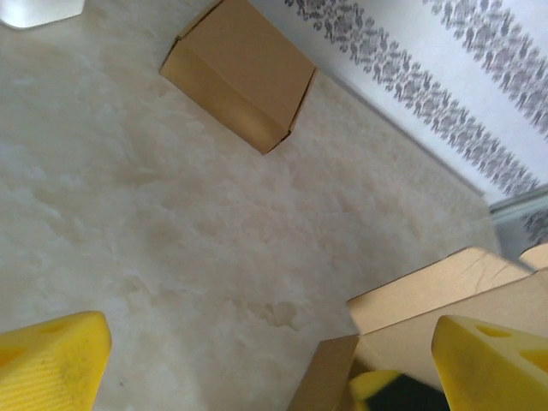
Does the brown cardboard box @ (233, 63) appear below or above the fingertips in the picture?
above
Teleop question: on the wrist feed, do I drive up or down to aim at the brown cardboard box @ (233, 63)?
up
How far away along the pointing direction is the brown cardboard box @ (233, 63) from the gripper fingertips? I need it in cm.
32.5 centimetres
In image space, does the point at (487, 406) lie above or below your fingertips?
below
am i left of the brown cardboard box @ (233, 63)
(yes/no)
no
